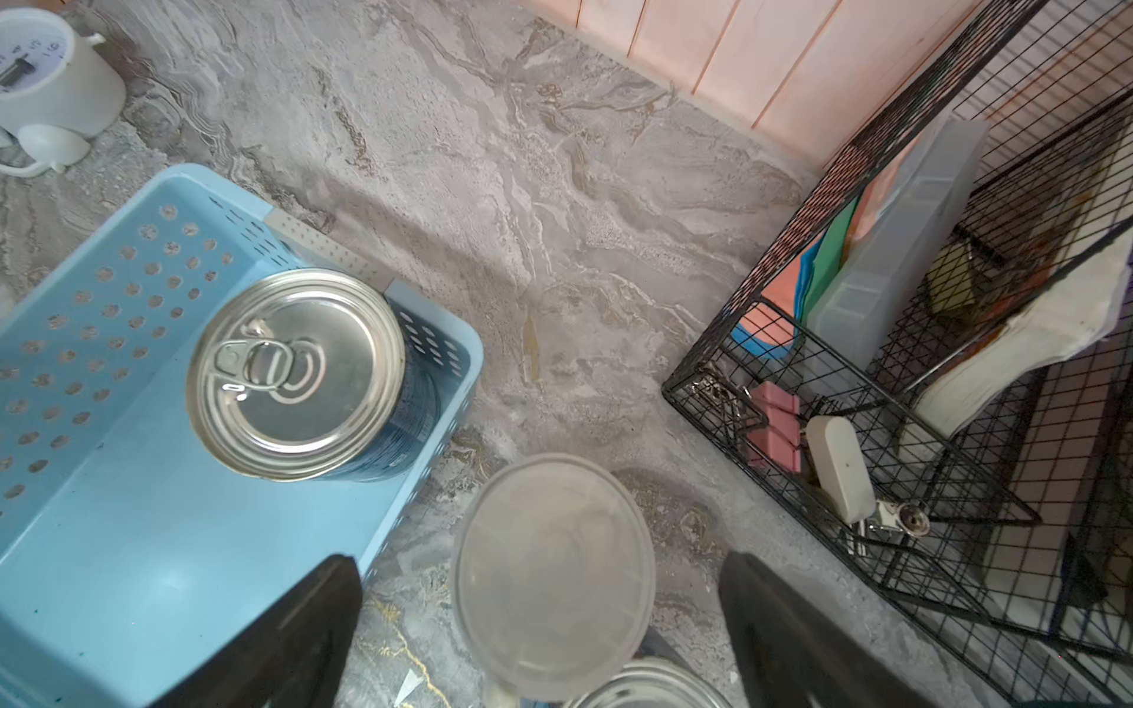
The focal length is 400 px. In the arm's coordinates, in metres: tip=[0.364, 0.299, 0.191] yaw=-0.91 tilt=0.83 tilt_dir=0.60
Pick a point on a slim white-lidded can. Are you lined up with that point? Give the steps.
Slim white-lidded can: pixel (556, 576)
Spot straight below the gripper: (542, 559)
Error right in the picture: about 0.004 m
Error up in the picture: about -0.004 m
Picture right, in the arm's axes = (cos(yaw), sin(yaw)) = (cos(-0.91), sin(-0.91)) = (0.614, -0.790)
Picture up, in the arm's axes = (-sin(yaw), cos(yaw)) = (0.790, 0.614)
Move = error right * picture right + error up * picture up = 0.004 * (0.614, -0.790) + (-0.004) * (0.790, 0.614) = (-0.001, -0.006) m
Target = tip + move = (0.364, 0.299) + (-0.001, -0.006) = (0.363, 0.293) m
Length of the move = sqrt((-0.001)^2 + (-0.006)^2) = 0.006 m
Lined up (within 0.02 m)? 0.006 < 0.02, so yes
